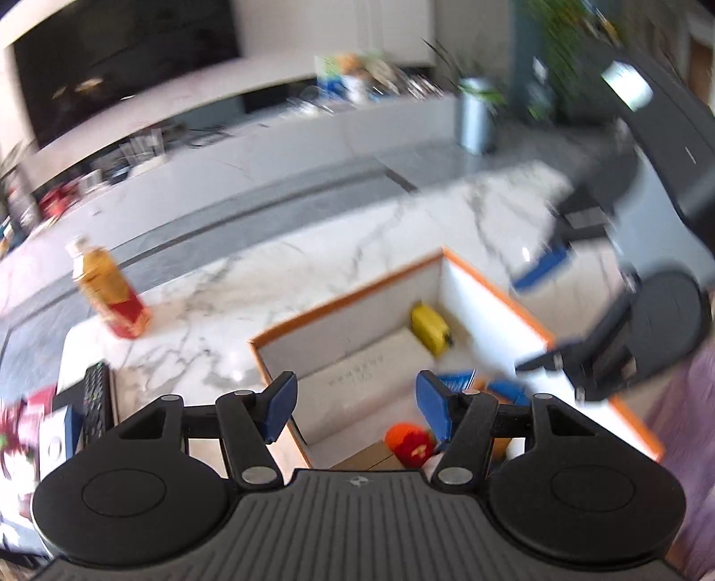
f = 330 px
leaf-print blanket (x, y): not visible
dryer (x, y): not visible
